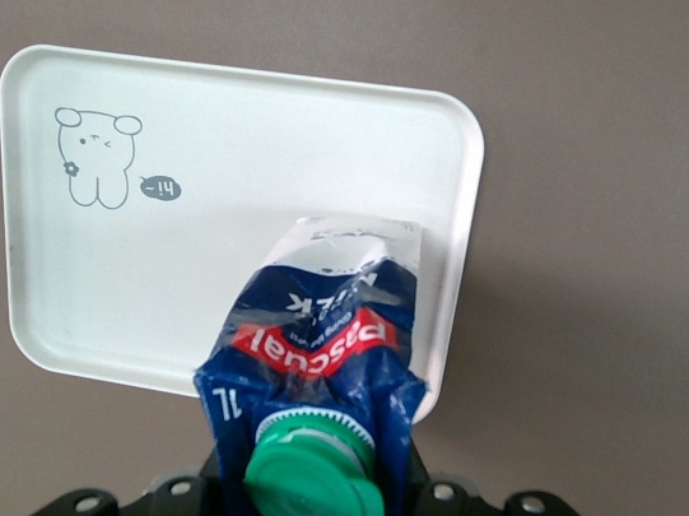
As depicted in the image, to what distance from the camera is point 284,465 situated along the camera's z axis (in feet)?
0.330

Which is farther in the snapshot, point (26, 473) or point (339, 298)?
point (26, 473)

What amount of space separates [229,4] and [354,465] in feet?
0.963

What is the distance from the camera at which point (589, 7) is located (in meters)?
0.281

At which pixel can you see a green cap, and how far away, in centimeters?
(313,480), 10.0 centimeters

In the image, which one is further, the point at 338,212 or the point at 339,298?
the point at 338,212

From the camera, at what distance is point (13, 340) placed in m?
0.370

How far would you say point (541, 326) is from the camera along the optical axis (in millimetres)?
319

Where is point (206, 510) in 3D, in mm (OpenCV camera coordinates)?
(-31, 57, 110)

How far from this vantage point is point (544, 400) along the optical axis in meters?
0.329

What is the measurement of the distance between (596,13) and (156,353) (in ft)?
1.181

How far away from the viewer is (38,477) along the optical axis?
0.392 m

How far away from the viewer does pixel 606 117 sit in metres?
0.291

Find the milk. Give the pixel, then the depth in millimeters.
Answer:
(320,333), 126 millimeters

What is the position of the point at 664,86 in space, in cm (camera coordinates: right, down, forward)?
(18.7, -10.0, 28.4)

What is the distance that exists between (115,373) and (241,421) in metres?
0.294

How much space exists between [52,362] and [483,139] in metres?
0.343

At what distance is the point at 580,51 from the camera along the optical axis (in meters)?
0.286

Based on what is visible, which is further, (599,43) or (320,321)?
(599,43)
